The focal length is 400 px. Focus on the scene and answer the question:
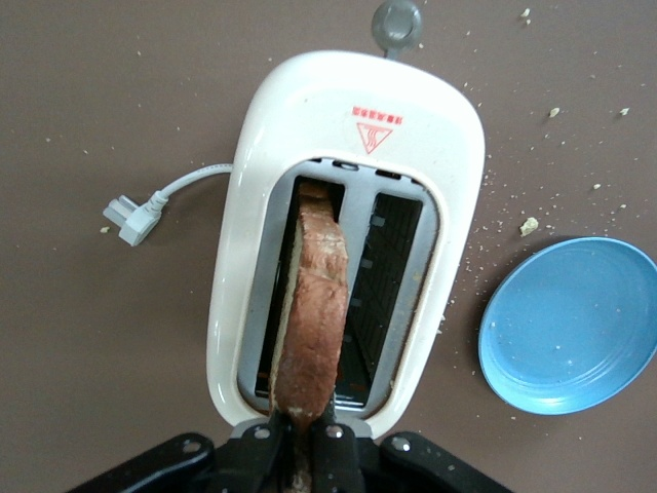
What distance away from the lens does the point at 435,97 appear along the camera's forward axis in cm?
18.7

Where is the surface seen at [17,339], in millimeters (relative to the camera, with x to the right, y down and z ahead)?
(-291, 82, 366)

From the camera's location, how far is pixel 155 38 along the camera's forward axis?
0.31m

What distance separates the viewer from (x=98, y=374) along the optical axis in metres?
0.38

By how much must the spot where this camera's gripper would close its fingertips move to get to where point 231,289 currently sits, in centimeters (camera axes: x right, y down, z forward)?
(-4.1, -4.3, 3.9)

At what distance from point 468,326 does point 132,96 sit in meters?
0.37

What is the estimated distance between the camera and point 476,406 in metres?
0.44

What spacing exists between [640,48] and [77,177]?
495 mm

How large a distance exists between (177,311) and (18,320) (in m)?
0.14

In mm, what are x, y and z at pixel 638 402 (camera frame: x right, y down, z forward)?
(359, 178, 463)

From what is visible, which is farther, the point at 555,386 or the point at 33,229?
the point at 555,386

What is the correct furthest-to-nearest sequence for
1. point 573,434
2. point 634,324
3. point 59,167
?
point 573,434
point 634,324
point 59,167

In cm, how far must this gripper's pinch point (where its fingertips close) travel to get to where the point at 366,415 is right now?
8.6

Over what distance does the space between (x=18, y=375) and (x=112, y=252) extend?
159mm

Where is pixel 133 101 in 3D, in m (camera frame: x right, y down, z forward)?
(-0.159, -0.120, 0.317)

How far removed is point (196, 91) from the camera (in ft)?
1.05

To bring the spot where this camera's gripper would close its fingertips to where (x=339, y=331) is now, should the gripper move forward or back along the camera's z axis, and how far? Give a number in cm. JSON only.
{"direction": "back", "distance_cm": 2.6}

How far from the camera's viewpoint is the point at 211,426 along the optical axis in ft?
1.36

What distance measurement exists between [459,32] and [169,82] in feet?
0.79

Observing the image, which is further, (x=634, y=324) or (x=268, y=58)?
(x=634, y=324)

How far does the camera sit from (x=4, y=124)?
31.3 cm

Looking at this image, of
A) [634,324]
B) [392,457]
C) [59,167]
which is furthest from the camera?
[634,324]

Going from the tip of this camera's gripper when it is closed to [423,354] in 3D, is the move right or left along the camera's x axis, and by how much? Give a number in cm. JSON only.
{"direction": "right", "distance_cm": 6.3}

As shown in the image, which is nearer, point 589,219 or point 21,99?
point 21,99

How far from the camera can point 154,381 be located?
15.46 inches

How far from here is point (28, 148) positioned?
1.049 feet

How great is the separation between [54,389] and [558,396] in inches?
20.46
